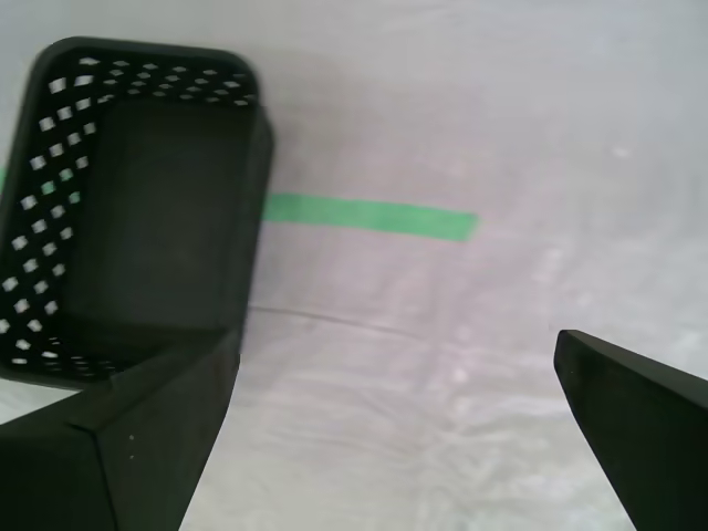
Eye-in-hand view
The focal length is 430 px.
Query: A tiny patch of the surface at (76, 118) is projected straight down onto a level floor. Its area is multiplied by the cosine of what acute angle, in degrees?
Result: 87 deg
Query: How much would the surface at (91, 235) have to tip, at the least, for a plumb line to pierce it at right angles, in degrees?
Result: 1 deg
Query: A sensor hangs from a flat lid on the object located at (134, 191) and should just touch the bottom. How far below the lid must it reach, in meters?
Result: 0.054 meters
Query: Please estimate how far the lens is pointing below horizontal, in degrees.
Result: 82 deg
